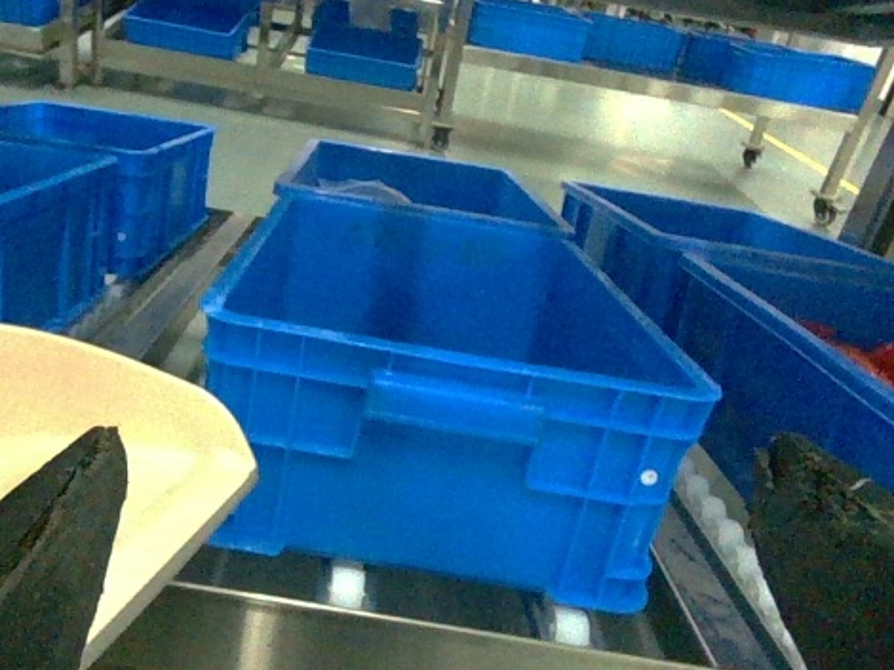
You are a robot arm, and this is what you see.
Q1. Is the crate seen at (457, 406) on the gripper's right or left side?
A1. right

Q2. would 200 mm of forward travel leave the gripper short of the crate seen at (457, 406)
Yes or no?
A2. yes

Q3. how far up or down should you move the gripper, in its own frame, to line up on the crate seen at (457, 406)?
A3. down by 201 mm

